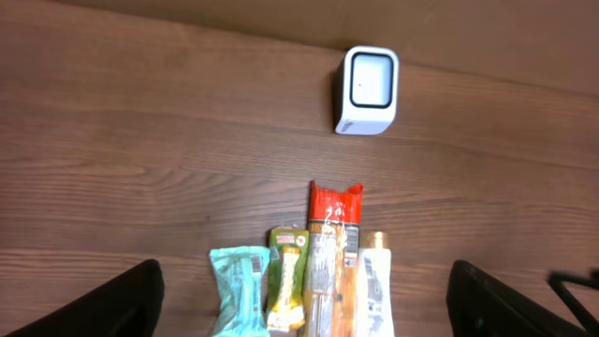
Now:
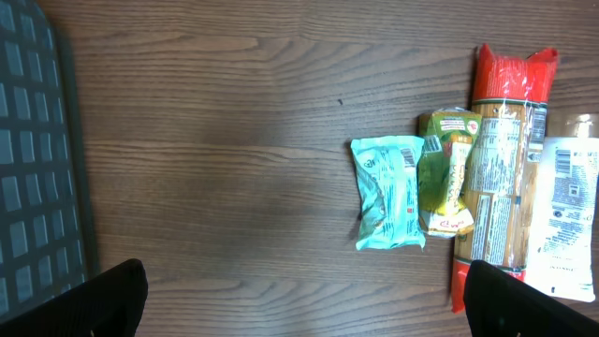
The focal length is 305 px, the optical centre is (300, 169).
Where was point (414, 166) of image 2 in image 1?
[261, 270]
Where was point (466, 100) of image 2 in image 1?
[305, 218]
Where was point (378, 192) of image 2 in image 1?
[231, 293]
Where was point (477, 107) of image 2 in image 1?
[310, 224]
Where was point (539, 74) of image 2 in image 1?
[347, 202]
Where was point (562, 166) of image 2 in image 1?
[368, 270]
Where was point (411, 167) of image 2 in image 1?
[258, 271]
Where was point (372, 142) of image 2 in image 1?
[229, 251]
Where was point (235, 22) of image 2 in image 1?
[128, 155]
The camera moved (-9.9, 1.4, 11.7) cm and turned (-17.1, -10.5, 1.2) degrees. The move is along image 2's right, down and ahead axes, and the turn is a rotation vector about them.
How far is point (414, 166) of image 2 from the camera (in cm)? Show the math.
Match in image 1: (261, 270)
Lens distortion: small
With the camera's turn undone = (261, 270) rotated by (17.1, 10.5, -1.2) degrees = (319, 175)
Parallax in x = 319 - 414 = -95 px
Pixels from centre = 319 - 300 = 19 px
Depth = (focal length · move right - pixels from centre · move ahead) / parallax = (305 · (-9.9) - 19 · 11.7) / (-95) = (-3019.5 - 222.3) / (-95) = -3241.8 / (-95) = 34.1 cm
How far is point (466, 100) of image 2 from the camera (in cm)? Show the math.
Match in image 1: (305, 218)
Lens distortion: small
With the camera's turn undone = (305, 218) rotated by (17.1, 10.5, -1.2) degrees = (362, 125)
Parallax in x = 362 - 466 = -104 px
Pixels from centre = 362 - 300 = 62 px
Depth = (focal length · move right - pixels from centre · move ahead) / parallax = (305 · (-9.9) - 62 · 11.7) / (-104) = (-3019.5 - 725.4) / (-104) = -3744.9 / (-104) = 36.0 cm
